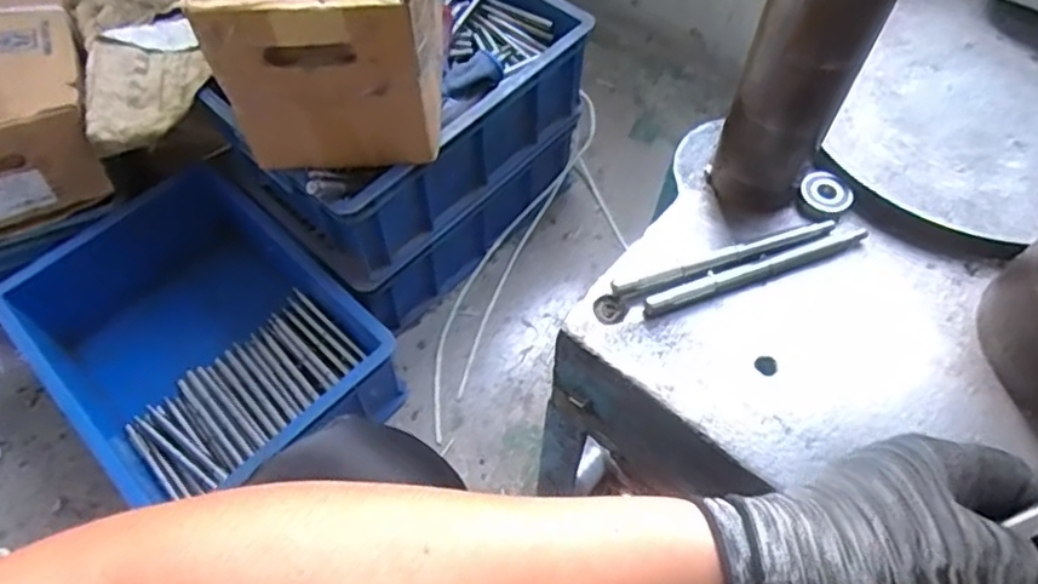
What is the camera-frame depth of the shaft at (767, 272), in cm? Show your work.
Opposite edges: (643, 311), (868, 232)
Physical size across the view ≈ 15.8 cm
Apparent size = sqrt((868 - 643)^2 + (311 - 232)^2) = 238 px
Focal length ≈ 710 px
Distance from the camera = focal length * physical size / apparent size = 710 * 15.8 / 238 = 47.1 cm
